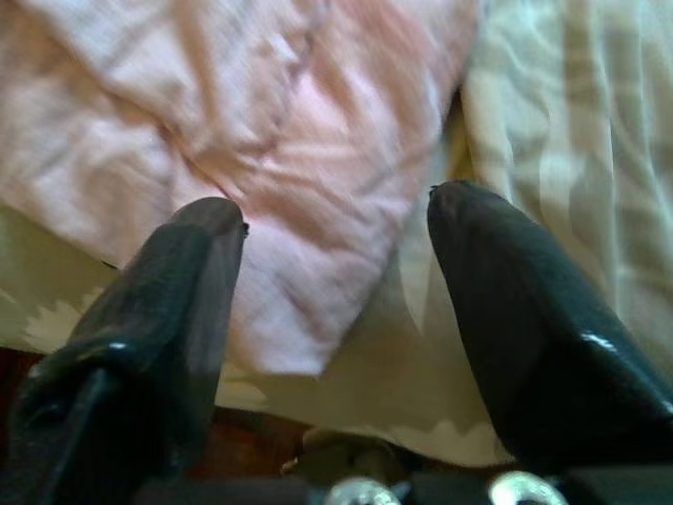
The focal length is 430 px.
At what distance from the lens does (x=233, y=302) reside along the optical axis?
11.1 centimetres

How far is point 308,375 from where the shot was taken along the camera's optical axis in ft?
0.38

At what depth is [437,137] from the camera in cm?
12.0

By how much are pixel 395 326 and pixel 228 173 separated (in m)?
0.07

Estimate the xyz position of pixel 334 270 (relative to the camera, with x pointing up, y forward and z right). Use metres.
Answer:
(-0.006, 0.112, 0.000)

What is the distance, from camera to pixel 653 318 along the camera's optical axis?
118 millimetres

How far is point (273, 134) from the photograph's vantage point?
0.371 feet

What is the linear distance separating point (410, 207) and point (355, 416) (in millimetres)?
78

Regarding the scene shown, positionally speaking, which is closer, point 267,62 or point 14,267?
point 267,62

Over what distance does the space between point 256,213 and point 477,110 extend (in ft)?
0.23

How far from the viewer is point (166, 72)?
11.3 centimetres

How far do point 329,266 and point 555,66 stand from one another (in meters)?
0.09

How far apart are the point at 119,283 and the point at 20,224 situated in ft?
0.34

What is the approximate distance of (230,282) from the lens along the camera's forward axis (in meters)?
0.09

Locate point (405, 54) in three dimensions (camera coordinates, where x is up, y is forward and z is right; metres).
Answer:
(0.052, 0.111, 0.019)

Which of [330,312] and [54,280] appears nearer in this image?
[330,312]

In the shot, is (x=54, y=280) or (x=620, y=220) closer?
(x=620, y=220)

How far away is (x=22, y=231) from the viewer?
13.9 cm

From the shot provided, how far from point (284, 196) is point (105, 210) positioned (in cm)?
5.3

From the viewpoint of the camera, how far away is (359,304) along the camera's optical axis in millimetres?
118

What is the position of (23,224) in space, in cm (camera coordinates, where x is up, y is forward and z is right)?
(0.8, 13.8, -10.2)
